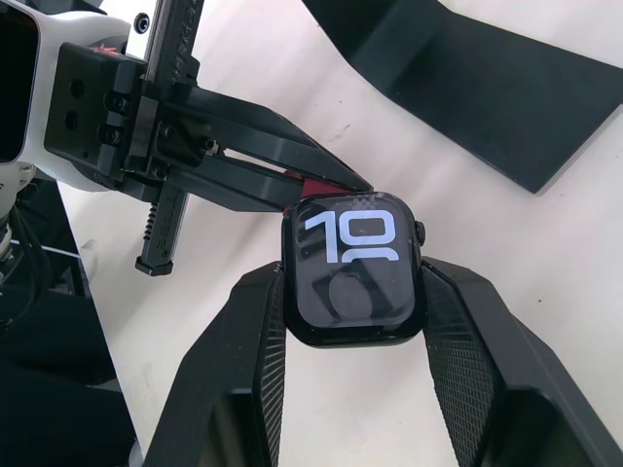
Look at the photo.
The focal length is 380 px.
Q1. i need the depth for the point at (567, 166)
A1. Close to 15.9 cm.

Q2. distance from camera to the point at (531, 23)?
A2. The camera is 18.6 cm from the point at (531, 23).

Q3. Which of the table at (544, 252) and the point at (146, 411) is at the greater distance from the camera?
A3. The point at (146, 411) is the more distant one.

Q4. Length of the straight line joining the point at (340, 304) and the table at (544, 252)?
A4. Just about 11.1 cm.

Q5. What is the depth value of the point at (439, 338)?
A5. The depth is 8.2 cm.

Q6. is the point at (109, 89) further away than 6 cm from cam
A6. yes

Q7. How far is it from the point at (531, 23) over to the point at (567, 166)?
A7. Straight line: 8.1 cm.

Q8. Estimate how far the point at (439, 338) lies from the point at (52, 51) in the physical scene.
A8. Estimated: 13.7 cm.

